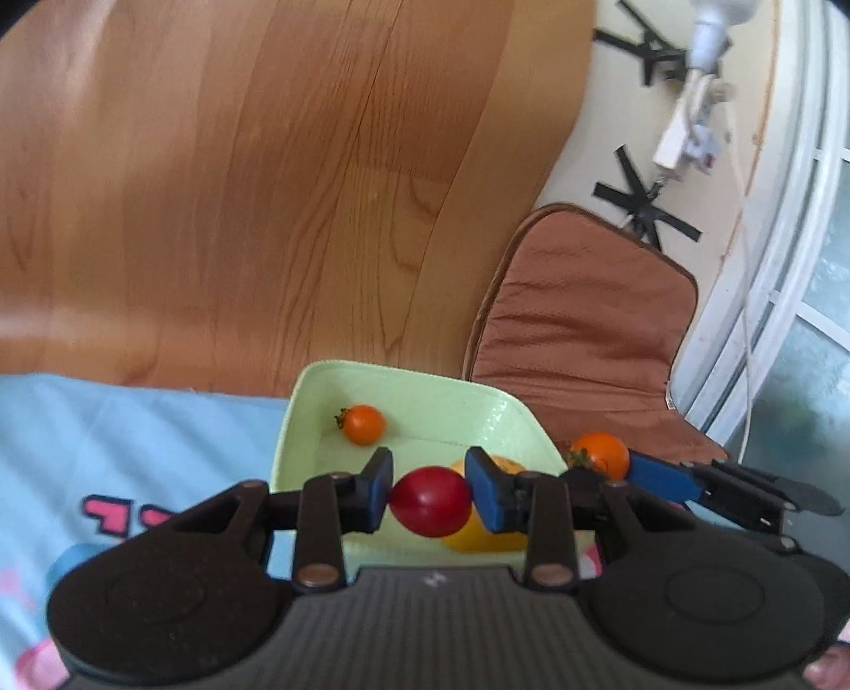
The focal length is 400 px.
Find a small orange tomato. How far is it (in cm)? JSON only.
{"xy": [363, 423], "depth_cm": 28.2}
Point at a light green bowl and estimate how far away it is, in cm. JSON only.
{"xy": [425, 388], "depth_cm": 31.5}
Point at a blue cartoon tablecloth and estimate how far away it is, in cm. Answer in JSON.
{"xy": [133, 425], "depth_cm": 22.4}
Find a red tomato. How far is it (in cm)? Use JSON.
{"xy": [432, 502], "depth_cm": 13.1}
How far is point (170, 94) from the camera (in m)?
0.195
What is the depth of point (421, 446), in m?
0.312
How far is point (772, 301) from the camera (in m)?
0.458
